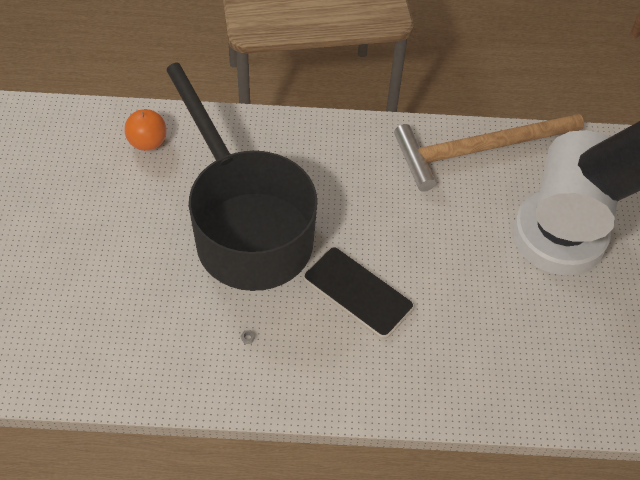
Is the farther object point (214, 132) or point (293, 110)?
point (293, 110)

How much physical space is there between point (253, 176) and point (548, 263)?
0.427 meters

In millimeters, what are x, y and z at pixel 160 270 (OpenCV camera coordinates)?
(-218, 42, 1300)

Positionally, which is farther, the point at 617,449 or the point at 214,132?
the point at 214,132

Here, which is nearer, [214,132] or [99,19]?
[214,132]

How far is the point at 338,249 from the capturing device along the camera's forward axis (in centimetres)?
131.9

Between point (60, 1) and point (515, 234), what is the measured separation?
2.030 meters

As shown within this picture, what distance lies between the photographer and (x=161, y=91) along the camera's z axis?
2.708 metres

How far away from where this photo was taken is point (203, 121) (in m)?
1.313

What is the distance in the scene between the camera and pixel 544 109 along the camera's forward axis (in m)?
2.717

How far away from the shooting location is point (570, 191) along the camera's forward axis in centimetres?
118.9

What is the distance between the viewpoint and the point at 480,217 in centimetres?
136.8

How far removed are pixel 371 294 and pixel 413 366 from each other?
115 millimetres

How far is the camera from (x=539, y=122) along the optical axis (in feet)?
4.735

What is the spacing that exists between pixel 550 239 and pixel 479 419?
0.913ft

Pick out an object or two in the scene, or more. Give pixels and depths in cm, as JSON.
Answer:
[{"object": "pot", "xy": [248, 208], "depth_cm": 135.8}, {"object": "phone", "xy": [358, 292], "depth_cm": 128.1}]

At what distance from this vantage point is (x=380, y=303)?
4.173 ft

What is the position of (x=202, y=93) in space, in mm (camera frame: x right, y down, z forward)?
(-335, -418, 2709)
